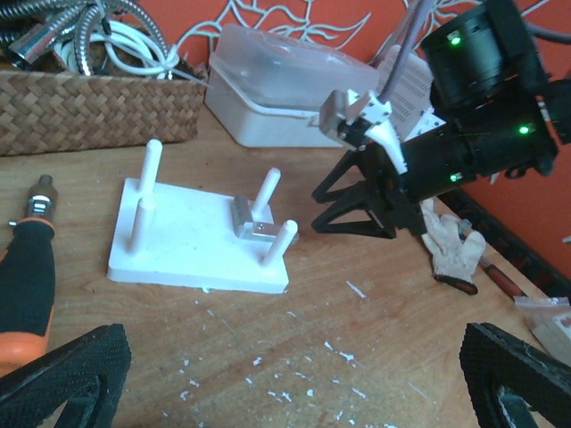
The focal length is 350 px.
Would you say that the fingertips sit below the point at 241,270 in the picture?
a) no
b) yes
b

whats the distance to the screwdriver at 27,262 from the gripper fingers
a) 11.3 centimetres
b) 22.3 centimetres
b

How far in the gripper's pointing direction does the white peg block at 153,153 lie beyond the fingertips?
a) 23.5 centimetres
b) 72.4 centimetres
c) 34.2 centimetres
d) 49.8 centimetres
a

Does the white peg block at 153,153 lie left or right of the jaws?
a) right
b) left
b

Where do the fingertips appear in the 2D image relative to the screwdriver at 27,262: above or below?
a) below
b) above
a

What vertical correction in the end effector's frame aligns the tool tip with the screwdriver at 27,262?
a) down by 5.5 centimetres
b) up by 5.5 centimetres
a

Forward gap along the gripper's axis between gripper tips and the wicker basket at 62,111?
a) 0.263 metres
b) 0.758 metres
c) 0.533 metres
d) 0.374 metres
a

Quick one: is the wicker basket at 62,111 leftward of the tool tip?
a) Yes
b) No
a

